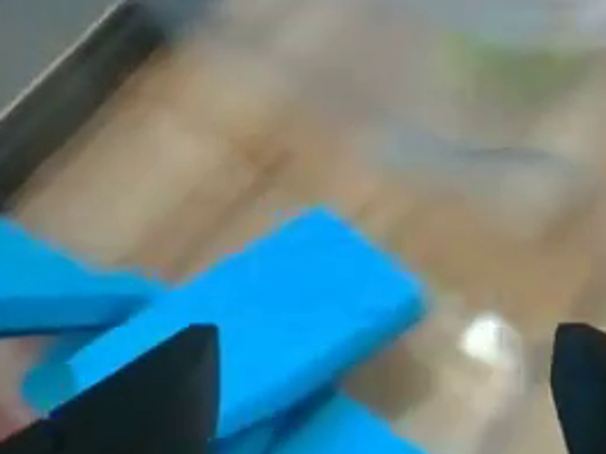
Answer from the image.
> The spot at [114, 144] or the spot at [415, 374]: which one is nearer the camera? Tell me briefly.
The spot at [415, 374] is nearer the lens.
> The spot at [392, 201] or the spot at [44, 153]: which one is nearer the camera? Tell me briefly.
The spot at [392, 201] is nearer the lens.
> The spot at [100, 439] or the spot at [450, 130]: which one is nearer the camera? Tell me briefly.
The spot at [100, 439] is nearer the lens.
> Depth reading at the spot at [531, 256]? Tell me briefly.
Depth: 28.1 centimetres.
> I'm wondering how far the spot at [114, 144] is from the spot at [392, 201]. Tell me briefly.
~13.6 centimetres
